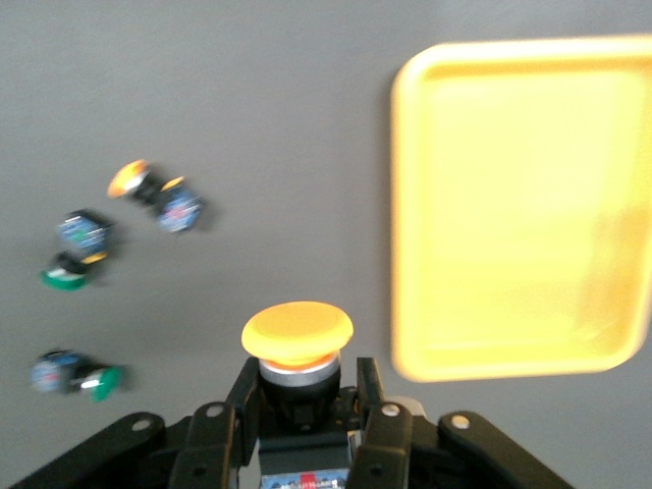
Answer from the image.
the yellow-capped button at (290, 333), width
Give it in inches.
roughly 1.5 inches
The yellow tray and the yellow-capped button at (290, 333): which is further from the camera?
the yellow tray
